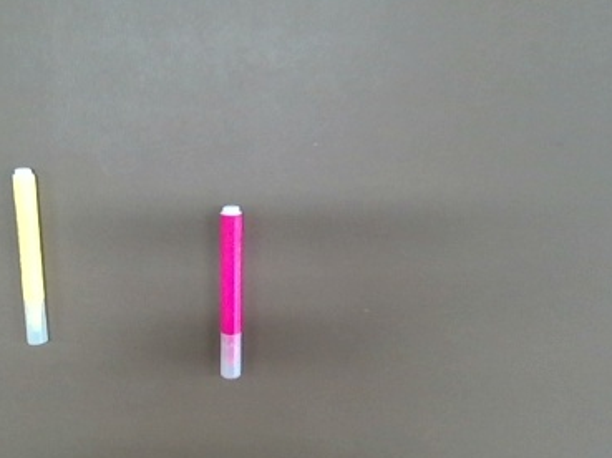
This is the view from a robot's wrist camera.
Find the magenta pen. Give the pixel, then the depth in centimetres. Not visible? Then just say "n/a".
(233, 292), 47.6cm
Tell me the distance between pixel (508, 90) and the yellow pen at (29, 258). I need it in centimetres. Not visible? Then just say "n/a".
37.2cm
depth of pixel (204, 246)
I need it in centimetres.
47.8cm
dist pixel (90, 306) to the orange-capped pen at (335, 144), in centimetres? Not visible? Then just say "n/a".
n/a
